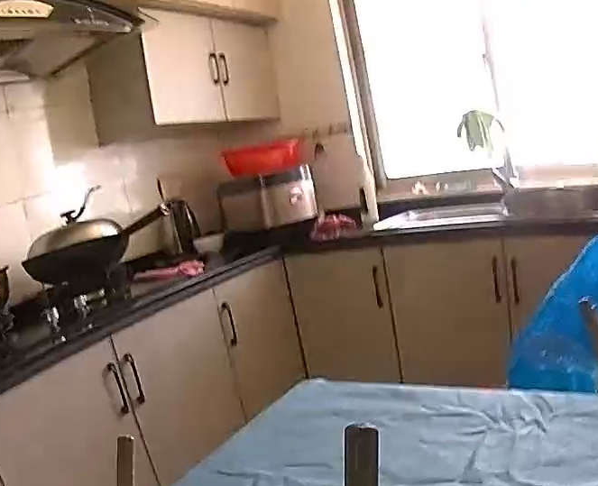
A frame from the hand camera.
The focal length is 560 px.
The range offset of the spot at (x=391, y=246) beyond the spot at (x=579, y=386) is 0.92 metres.
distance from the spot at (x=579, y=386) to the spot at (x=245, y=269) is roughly 1.12 metres
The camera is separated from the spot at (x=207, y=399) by 1.48 metres.
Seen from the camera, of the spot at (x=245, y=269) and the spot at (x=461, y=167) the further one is the spot at (x=461, y=167).
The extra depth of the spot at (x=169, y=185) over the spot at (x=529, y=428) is 1.69 metres.
